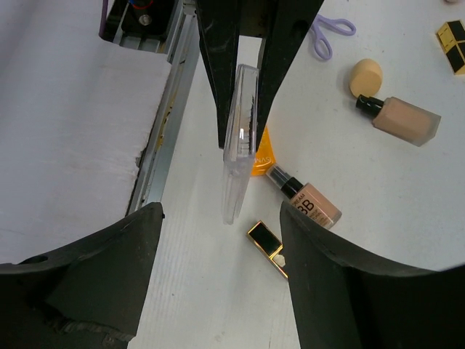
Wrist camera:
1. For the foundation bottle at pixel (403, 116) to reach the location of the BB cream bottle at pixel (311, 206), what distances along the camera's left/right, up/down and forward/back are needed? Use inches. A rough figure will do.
left by 5, down by 4, back by 1
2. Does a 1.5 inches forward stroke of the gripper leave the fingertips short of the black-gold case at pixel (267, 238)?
yes
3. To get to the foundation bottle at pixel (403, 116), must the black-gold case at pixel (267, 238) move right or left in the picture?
right
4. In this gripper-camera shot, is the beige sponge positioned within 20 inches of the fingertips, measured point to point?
yes
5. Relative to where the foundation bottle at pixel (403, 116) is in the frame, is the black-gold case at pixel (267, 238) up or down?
down
